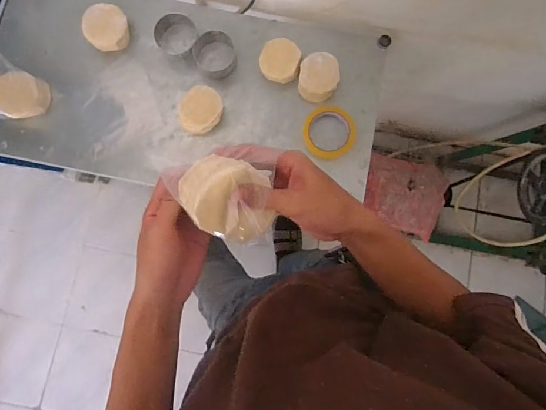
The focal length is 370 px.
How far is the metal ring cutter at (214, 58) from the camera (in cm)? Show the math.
Edges: (213, 30), (213, 80)
True size across the line of sight ≈ 9.8 cm
Apparent size = 80 - 30 = 50 px
Depth = focal length * true size / apparent size = 370 * 9.8 / 50 = 72.5 cm
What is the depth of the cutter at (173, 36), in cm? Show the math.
Edges: (175, 13), (175, 58)
True size across the line of sight ≈ 8.9 cm
Apparent size = 58 - 13 = 45 px
Depth = focal length * true size / apparent size = 370 * 8.9 / 45 = 73.2 cm
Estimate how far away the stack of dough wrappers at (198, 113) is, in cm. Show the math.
Edges: (200, 85), (200, 136)
True size across the line of sight ≈ 9.8 cm
Apparent size = 136 - 85 = 51 px
Depth = focal length * true size / apparent size = 370 * 9.8 / 51 = 71.1 cm
